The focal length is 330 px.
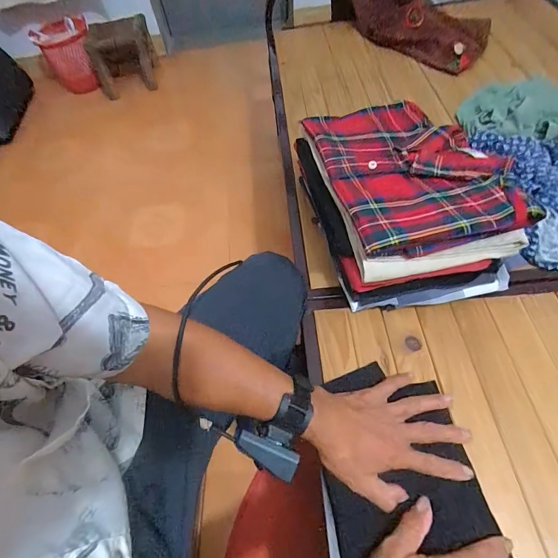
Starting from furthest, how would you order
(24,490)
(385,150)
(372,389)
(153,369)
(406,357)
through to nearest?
(385,150) → (406,357) → (372,389) → (153,369) → (24,490)

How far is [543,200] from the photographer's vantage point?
0.578 m

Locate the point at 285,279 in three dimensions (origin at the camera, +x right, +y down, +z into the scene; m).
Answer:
(0.008, 0.001, 0.511)

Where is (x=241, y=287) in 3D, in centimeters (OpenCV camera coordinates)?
(-5.7, 1.2, 49.1)

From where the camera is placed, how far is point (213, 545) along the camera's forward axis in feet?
2.223

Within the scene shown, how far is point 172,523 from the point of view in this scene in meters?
0.367

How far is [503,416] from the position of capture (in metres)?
0.466

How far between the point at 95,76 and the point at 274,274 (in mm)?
1789

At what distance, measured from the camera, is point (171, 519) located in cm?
36.8

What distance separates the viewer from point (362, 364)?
482 millimetres

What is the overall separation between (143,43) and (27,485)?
1853mm

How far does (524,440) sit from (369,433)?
236mm

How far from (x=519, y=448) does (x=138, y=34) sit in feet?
6.408

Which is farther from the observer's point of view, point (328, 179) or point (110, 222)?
point (110, 222)

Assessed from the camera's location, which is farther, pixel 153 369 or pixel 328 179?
pixel 328 179

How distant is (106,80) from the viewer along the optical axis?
5.296 feet

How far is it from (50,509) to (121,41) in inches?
76.03

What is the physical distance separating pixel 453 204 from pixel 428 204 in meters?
0.030

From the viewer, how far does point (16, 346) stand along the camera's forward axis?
20.6 cm

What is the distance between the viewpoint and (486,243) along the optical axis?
446 mm

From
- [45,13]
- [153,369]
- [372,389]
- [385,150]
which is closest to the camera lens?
[153,369]

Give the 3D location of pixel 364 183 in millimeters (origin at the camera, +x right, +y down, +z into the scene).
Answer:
(119, -134, 470)

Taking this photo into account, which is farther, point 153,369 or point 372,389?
point 372,389
